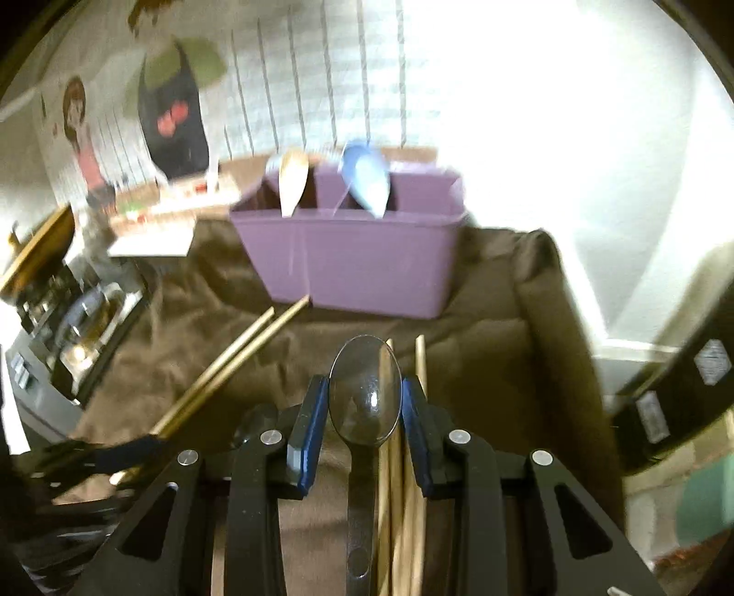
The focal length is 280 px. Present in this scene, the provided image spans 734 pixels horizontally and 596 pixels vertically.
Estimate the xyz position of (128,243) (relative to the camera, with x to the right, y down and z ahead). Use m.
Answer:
(-0.549, -0.158, 0.466)

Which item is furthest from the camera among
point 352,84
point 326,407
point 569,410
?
point 352,84

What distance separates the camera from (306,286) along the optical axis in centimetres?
25.0

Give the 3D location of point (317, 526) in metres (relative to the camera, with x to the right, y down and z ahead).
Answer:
(-0.031, 0.136, 0.138)

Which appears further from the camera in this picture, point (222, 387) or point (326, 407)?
point (222, 387)

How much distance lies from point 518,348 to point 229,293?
0.954ft

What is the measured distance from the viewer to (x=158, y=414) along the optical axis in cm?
19.3

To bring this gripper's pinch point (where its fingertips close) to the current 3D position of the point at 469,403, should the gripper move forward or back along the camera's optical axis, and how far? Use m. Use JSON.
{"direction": "forward", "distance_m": 0.059}

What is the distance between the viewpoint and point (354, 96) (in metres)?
0.246

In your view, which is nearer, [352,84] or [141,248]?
[352,84]

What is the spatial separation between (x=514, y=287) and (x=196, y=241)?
0.410m

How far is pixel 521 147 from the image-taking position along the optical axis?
24.0 cm

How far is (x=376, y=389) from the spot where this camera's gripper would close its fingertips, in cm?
0.8

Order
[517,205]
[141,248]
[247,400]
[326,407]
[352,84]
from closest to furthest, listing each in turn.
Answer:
1. [326,407]
2. [247,400]
3. [352,84]
4. [517,205]
5. [141,248]

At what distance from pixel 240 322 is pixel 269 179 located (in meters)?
0.143

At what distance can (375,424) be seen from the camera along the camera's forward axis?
116 mm

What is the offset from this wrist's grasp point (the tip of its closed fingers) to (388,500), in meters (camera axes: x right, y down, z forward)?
(0.013, 0.082, 0.018)

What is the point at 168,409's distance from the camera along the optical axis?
0.646 feet

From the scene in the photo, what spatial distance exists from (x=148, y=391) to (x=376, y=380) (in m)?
0.238

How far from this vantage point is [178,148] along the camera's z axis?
326 millimetres

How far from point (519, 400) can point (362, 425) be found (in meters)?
0.137

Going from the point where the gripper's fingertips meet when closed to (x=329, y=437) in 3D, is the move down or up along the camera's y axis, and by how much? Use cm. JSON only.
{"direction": "down", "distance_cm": 5.1}

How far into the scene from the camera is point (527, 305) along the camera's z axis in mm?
210

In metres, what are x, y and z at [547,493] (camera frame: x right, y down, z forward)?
(0.046, 0.046, 0.049)

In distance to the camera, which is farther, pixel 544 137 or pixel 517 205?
pixel 517 205

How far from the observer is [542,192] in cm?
26.9

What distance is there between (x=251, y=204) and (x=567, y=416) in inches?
11.98
